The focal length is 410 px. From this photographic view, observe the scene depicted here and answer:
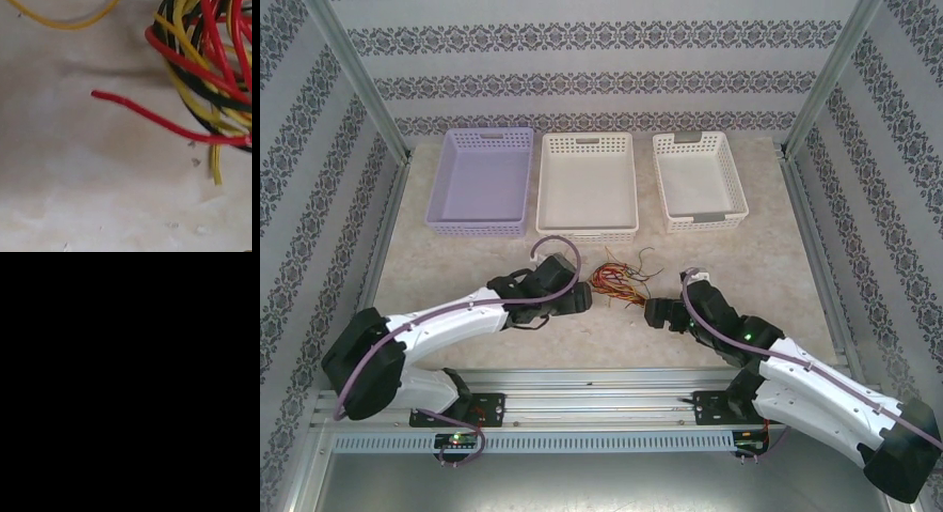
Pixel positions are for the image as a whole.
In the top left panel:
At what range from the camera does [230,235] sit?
203mm

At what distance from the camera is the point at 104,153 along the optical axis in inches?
6.79

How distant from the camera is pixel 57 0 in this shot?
0.532ft

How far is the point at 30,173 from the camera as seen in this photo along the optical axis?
158 millimetres

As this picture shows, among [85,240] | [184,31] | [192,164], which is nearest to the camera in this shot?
[184,31]

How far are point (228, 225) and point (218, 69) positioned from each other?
85mm

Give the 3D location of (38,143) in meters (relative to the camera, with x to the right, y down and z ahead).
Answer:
(-0.035, 0.007, 0.159)

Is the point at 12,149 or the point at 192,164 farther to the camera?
the point at 192,164

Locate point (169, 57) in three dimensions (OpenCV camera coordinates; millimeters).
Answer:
(15, -24, 145)

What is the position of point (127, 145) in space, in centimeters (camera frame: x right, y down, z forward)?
(0.0, 0.9, 17.7)

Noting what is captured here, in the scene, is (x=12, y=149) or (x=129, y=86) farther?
(x=129, y=86)

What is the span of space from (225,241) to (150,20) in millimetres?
109

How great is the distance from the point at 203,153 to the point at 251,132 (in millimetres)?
44

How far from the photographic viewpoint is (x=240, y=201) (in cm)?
20.5

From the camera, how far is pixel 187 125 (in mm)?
191

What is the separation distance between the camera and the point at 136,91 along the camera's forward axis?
0.588ft

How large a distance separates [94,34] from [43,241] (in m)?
0.087

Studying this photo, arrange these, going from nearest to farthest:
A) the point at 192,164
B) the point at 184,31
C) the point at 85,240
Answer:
the point at 184,31 < the point at 85,240 < the point at 192,164

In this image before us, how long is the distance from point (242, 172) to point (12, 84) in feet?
0.387

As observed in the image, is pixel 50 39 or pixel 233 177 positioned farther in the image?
pixel 233 177

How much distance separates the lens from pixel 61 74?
6.43 inches

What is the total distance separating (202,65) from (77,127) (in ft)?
0.184

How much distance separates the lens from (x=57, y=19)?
162 mm
